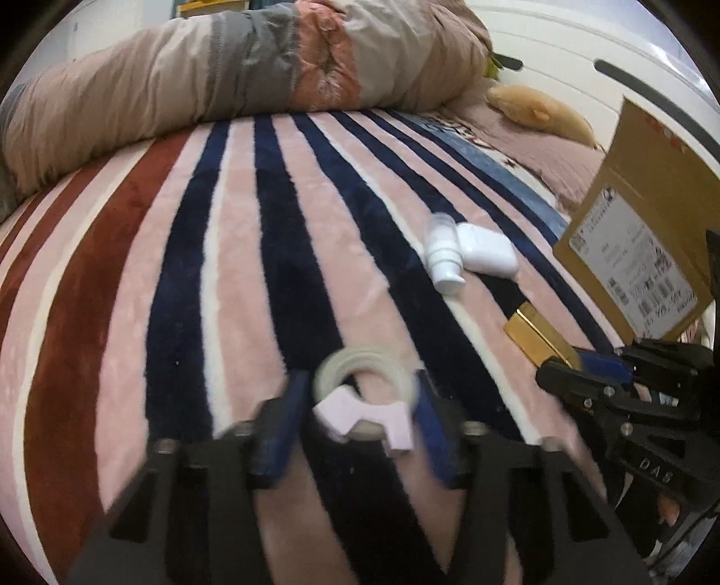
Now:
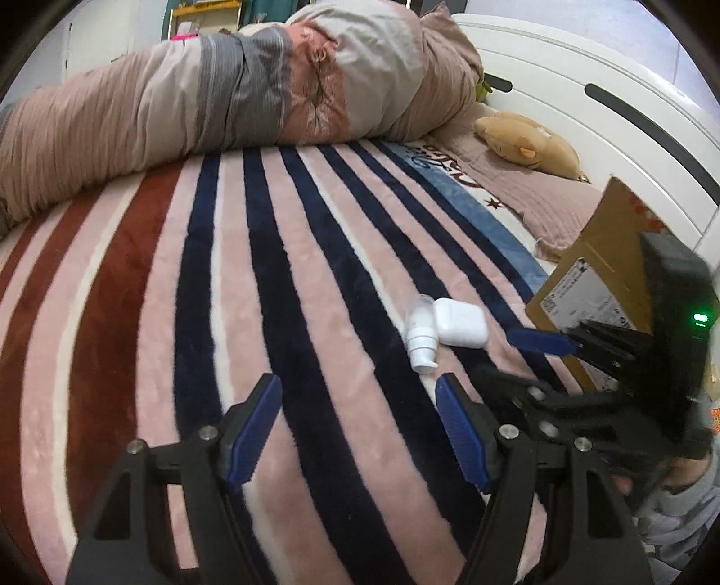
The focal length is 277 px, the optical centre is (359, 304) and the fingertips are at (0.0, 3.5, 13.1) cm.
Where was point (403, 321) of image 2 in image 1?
[421, 242]
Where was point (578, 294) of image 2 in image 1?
[607, 226]
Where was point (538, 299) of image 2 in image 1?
[566, 236]
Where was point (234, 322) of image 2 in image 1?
[230, 239]
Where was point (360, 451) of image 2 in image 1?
[369, 377]
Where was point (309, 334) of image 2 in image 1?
[313, 249]
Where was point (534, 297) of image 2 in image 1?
[560, 239]
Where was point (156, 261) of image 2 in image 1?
[158, 199]
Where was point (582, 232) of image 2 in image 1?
[604, 161]
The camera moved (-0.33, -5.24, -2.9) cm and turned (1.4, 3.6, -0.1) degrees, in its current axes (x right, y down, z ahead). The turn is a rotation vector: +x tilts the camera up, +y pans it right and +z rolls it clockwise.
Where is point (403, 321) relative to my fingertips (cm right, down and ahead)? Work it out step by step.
Same point in image 1: (421, 242)
Lens distortion: small
Without the rotation = (421, 242) rotated by (-1.4, -3.6, 0.1) degrees = (403, 250)
Parallax in y = 250 − 321 = -71 px
Pixels from centre = 250 − 304 = -54 px
Depth = (focal length × move down − pixels from centre × move ahead) ÷ parallax = (277 × (-5.24) − (-54) × (-2.9)) ÷ (-71) = (-1451.48 − 156.6) ÷ (-71) = -1608.08 ÷ (-71) = 22.6 cm
Right of the camera = (x − centre x) × depth ÷ focal length = (403 − 359) × 22.6 ÷ 277 = 3.6 cm
Down from the camera = (y − centre y) × depth ÷ focal length = (321 − 304) × 22.6 ÷ 277 = 1.4 cm
From the fingertips = (right, down, depth) − fingertips = (3.6, 1.4, 22.6) − (0.0, 3.5, 13.1) = (3.6, -2.1, 9.5) cm
Between the fingers? no
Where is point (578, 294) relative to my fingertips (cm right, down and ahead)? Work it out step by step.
Same point in image 1: (607, 226)
Lens distortion: too large to triangulate
Depth ≈ 19.7 cm
Right of the camera ≈ 20.3 cm
Down from the camera ≈ -1.0 cm
From the fingertips = (right, down, depth) − fingertips = (20.3, -1.0, 19.7) − (0.0, 3.5, 13.1) = (20.3, -4.5, 6.6) cm
Between the fingers? no
